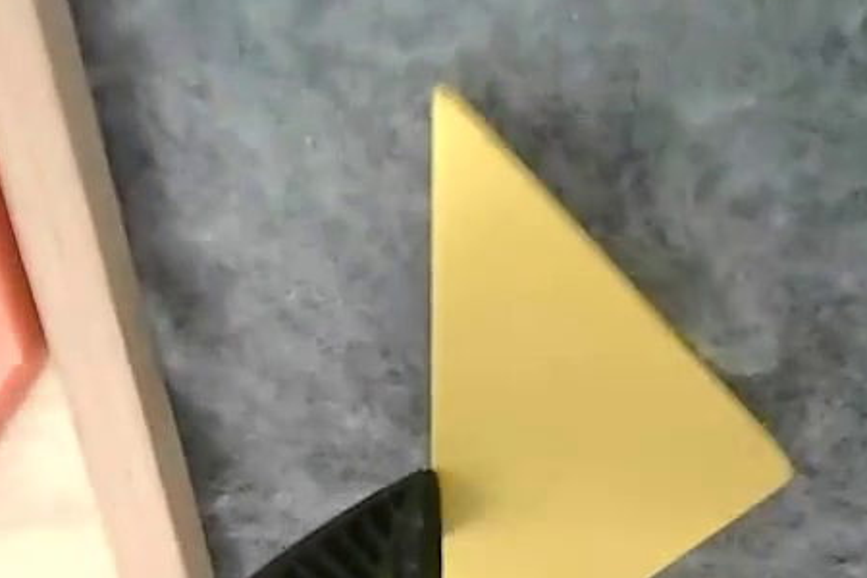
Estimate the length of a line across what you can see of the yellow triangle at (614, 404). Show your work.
Real span ≈ 4.2 cm
Edge pixels: (432, 404), (738, 404)
Span in the image = 738 - 432 = 306 px
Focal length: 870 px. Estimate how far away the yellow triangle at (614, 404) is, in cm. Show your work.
Distance = focal length · real span / span in the image = 870 · 4.2 / 306 = 11.9 cm
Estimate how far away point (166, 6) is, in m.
0.108
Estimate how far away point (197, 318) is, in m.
0.122
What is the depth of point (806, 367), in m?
0.123
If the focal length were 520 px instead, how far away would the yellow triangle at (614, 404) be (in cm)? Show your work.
Distance = focal length · real span / span in the image = 520 · 4.2 / 306 = 7.1 cm
